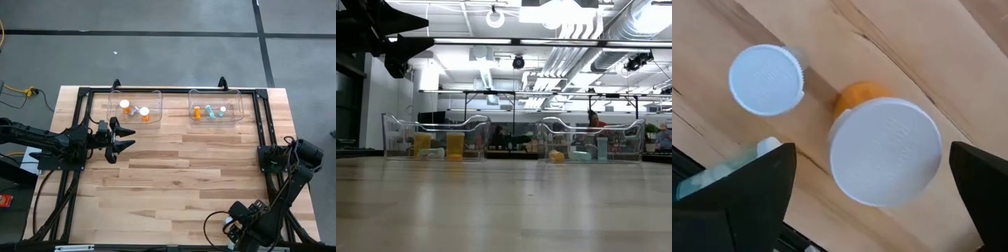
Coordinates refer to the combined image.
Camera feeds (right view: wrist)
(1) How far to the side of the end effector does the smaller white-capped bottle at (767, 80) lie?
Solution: 1.6 inches to the left.
